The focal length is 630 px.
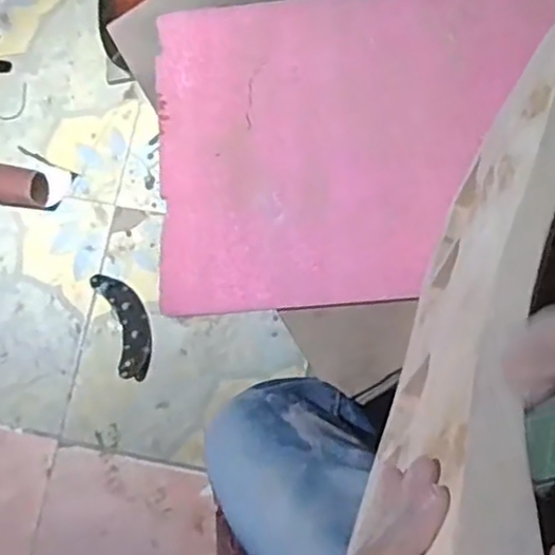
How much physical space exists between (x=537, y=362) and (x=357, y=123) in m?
0.435

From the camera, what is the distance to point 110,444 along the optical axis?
3.805ft

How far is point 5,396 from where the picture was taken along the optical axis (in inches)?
48.73

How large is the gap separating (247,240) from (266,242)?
0.020 m

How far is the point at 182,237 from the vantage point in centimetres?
70.7

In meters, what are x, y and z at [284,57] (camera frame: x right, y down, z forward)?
(0.010, -0.238, 0.674)

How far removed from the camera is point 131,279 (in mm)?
1168

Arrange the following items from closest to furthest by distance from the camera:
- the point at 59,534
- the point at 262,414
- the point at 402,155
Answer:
the point at 262,414, the point at 402,155, the point at 59,534

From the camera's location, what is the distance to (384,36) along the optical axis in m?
0.637

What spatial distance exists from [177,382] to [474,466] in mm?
927

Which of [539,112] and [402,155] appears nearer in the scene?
[539,112]

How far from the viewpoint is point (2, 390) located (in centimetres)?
124.0

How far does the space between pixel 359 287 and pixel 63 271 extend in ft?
2.329

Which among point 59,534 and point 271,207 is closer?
point 271,207

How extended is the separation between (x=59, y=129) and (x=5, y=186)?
0.437ft

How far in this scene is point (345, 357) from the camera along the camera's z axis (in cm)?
65.9

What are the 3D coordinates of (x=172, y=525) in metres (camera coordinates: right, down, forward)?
(-0.150, 0.389, 1.123)

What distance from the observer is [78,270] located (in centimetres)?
120.5

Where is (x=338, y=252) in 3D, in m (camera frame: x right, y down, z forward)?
(0.068, -0.028, 0.669)

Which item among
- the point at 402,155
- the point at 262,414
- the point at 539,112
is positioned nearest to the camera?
the point at 539,112

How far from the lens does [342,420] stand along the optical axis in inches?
25.05

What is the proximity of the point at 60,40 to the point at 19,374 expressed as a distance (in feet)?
1.967

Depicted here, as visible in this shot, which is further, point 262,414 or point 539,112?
point 262,414
